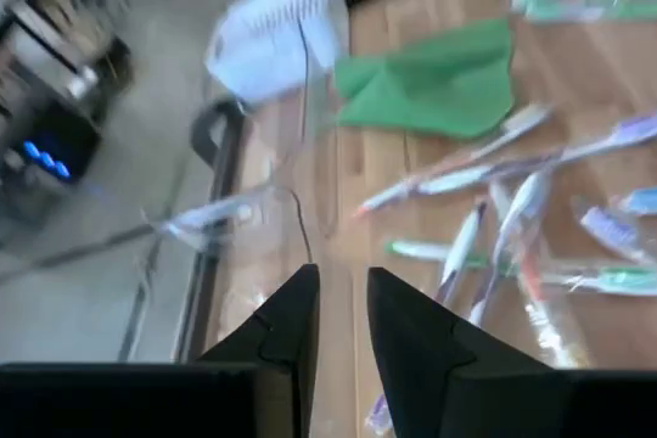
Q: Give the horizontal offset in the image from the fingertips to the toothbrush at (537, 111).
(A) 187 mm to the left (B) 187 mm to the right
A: (B) 187 mm to the right
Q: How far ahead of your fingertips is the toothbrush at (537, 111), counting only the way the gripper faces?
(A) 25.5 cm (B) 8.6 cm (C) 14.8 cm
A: (A) 25.5 cm
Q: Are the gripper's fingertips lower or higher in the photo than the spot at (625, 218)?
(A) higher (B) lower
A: (B) lower
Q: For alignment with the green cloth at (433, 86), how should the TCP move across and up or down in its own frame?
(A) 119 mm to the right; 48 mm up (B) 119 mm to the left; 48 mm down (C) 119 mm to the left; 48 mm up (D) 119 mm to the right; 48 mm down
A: (A) 119 mm to the right; 48 mm up
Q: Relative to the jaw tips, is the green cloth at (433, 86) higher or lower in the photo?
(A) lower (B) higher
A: (B) higher
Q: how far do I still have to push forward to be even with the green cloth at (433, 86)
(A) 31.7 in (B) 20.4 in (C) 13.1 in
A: (C) 13.1 in
